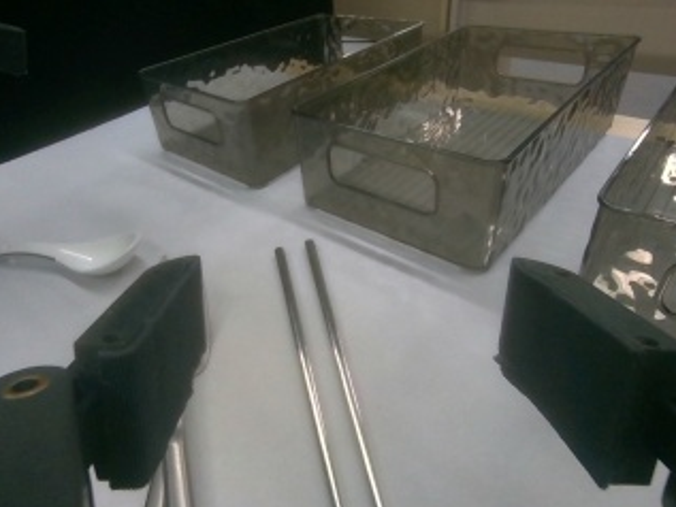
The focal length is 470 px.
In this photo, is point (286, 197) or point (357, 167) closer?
point (357, 167)

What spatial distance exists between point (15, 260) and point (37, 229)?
0.042 meters

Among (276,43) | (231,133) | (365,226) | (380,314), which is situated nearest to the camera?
(380,314)

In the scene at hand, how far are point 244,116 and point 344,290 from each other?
160 millimetres

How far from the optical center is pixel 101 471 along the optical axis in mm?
66

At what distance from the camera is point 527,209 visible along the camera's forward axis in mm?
309

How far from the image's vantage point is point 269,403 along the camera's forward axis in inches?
8.89

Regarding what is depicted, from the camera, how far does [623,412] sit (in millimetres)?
71

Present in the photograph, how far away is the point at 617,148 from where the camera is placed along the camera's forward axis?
15.80 inches

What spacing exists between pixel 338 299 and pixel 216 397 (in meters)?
0.091

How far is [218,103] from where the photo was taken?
1.164ft

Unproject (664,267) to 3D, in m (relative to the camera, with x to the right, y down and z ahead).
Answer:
(0.138, 0.006, 0.204)

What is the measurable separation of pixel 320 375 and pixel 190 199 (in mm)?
216

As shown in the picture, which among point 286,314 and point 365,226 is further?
point 365,226

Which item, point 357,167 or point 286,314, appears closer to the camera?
point 286,314

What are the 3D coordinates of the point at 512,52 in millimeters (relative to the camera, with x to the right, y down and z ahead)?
(166, -193, 452)

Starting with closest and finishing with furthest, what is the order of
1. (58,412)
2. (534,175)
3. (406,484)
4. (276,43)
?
1. (58,412)
2. (406,484)
3. (534,175)
4. (276,43)

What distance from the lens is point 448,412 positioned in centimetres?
21.7

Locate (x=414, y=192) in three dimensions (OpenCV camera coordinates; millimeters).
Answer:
(46, -37, 284)

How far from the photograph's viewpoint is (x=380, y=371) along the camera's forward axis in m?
0.238

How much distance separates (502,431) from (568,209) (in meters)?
0.191

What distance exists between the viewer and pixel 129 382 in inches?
2.48

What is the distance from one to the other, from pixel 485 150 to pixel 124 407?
0.397m
